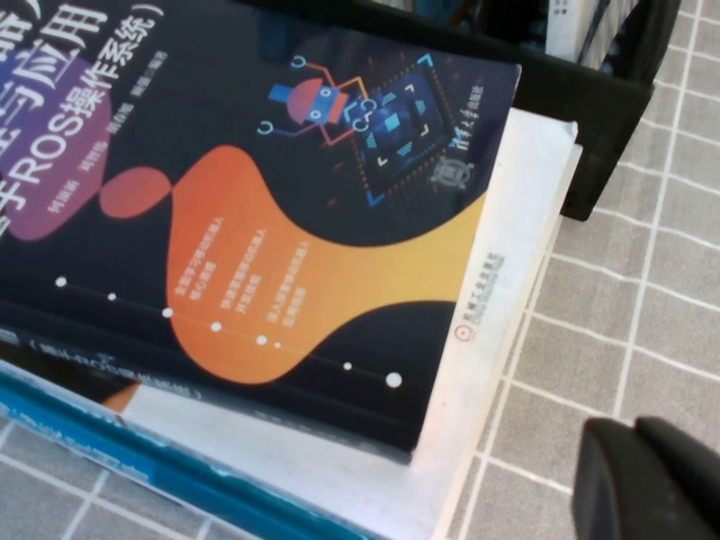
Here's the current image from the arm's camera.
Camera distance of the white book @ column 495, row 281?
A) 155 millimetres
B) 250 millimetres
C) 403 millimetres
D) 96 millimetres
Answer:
B
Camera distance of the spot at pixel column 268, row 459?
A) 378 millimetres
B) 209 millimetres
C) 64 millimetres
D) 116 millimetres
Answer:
B
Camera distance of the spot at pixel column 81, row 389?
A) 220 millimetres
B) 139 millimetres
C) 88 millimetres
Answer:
A
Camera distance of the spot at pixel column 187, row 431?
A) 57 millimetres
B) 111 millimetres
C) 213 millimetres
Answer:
C
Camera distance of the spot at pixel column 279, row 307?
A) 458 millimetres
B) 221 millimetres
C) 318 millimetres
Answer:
B
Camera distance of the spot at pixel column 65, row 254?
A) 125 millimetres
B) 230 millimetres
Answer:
B
